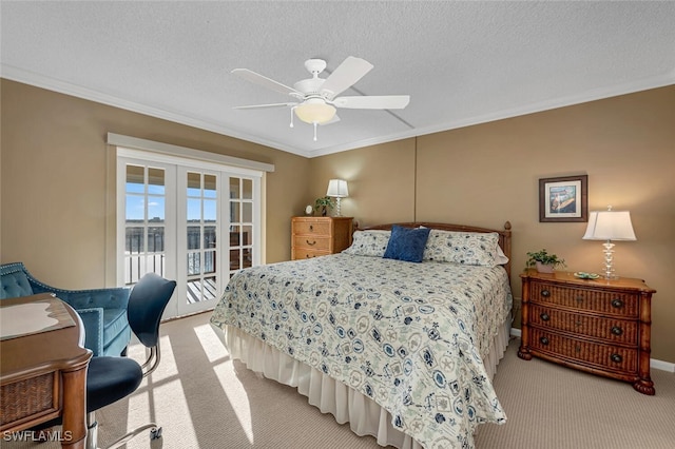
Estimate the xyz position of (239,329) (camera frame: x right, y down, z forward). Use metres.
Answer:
(-0.83, 0.89, 2.41)

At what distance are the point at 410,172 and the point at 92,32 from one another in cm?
337

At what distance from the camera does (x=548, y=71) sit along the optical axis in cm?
230

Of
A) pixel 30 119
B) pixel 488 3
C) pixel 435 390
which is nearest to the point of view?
pixel 435 390

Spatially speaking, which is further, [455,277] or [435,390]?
[455,277]

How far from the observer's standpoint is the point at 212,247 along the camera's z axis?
3977 millimetres

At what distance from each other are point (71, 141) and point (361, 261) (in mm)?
3050

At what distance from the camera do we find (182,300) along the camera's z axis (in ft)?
12.2

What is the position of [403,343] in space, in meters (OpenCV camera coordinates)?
(0.34, 0.62, 1.48)

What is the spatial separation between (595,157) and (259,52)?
3.13 metres

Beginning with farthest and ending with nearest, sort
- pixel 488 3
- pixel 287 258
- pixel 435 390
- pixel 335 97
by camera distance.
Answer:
pixel 287 258 → pixel 335 97 → pixel 488 3 → pixel 435 390

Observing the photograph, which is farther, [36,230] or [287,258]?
[287,258]

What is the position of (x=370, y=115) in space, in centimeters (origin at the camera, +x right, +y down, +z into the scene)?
(39, -127, 331)

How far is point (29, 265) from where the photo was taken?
252 cm

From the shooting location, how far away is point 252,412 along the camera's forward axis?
1.87 meters

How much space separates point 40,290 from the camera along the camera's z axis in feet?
7.64

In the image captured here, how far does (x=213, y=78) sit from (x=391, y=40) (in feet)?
5.09

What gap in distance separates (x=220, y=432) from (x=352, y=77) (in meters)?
2.27

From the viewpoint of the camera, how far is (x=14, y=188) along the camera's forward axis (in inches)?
95.7

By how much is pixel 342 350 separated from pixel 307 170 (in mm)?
3880

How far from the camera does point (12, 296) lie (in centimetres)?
209

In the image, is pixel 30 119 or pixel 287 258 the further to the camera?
pixel 287 258

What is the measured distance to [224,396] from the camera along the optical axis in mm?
2023
